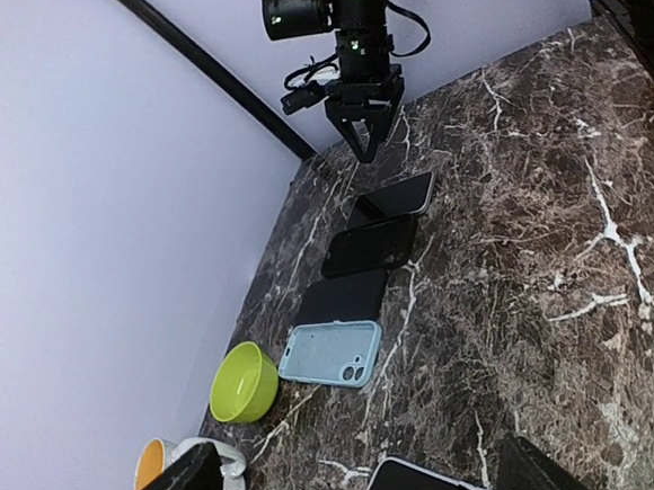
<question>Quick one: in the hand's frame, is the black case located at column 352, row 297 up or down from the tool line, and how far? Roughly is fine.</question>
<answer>Down by 15 centimeters</answer>
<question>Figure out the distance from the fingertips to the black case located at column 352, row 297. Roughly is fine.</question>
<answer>About 38 centimeters</answer>
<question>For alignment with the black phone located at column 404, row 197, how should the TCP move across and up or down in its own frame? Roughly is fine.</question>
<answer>Right by 7 centimeters; down by 4 centimeters</answer>
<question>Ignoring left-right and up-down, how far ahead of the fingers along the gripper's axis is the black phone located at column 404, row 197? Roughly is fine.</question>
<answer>About 44 centimeters</answer>
